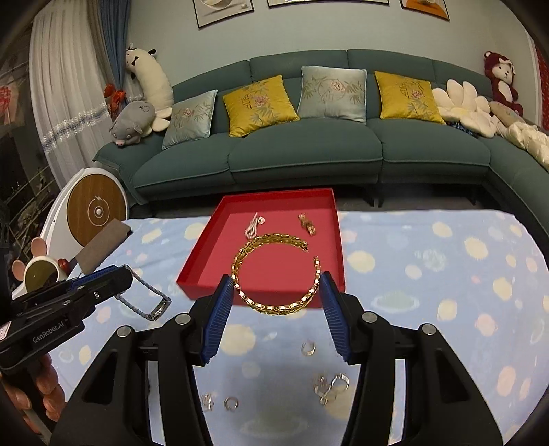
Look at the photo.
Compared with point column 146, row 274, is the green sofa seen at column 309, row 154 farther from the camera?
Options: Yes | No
Yes
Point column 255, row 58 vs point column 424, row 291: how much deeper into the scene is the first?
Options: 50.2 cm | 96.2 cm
96.2 cm
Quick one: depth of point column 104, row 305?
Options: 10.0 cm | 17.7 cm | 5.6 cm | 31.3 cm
31.3 cm
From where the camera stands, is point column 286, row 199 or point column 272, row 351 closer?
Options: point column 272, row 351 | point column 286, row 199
point column 272, row 351
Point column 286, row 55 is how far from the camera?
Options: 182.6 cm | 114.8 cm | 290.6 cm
114.8 cm
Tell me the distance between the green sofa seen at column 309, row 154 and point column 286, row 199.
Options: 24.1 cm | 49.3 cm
49.3 cm
